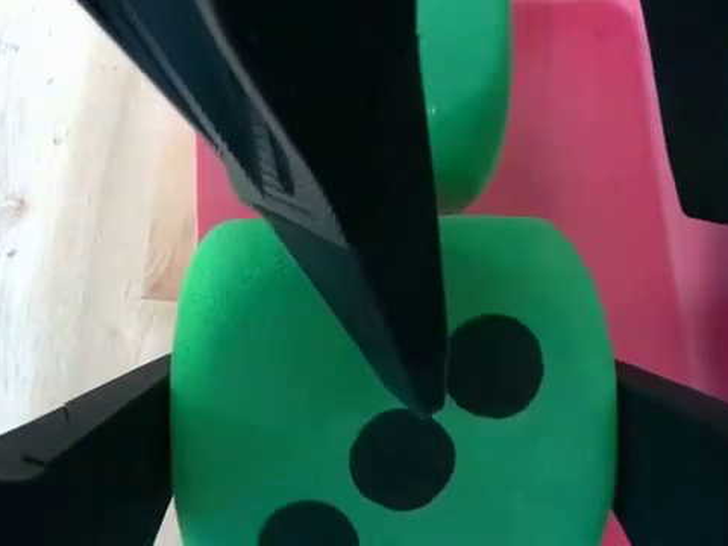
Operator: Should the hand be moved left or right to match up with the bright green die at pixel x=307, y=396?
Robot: left
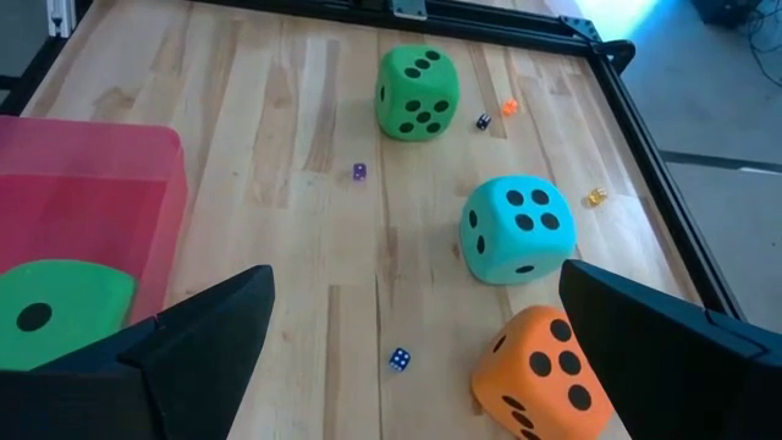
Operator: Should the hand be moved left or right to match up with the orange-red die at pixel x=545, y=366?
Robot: right
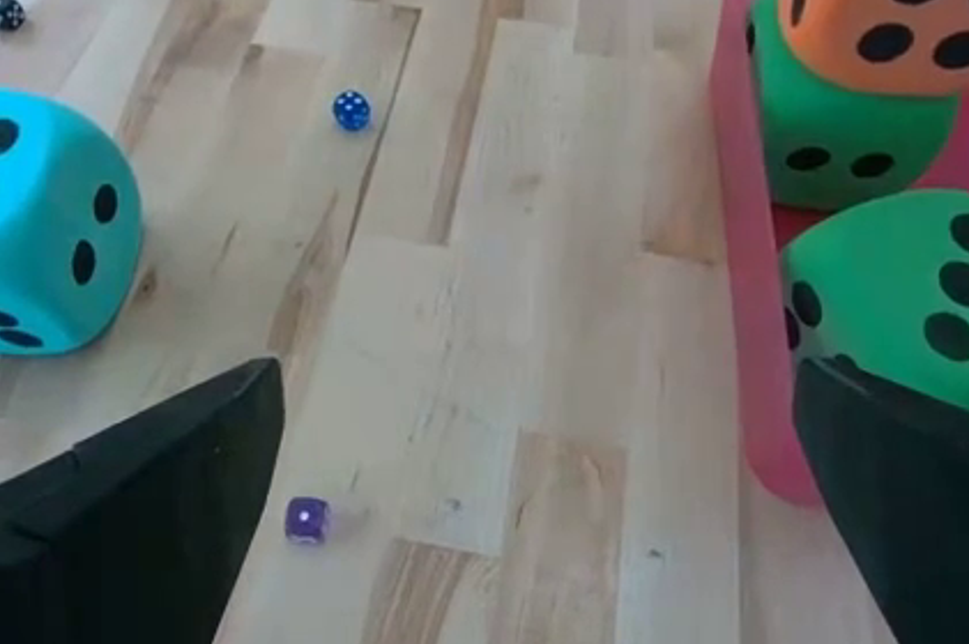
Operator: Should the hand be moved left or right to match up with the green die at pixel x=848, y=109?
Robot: right
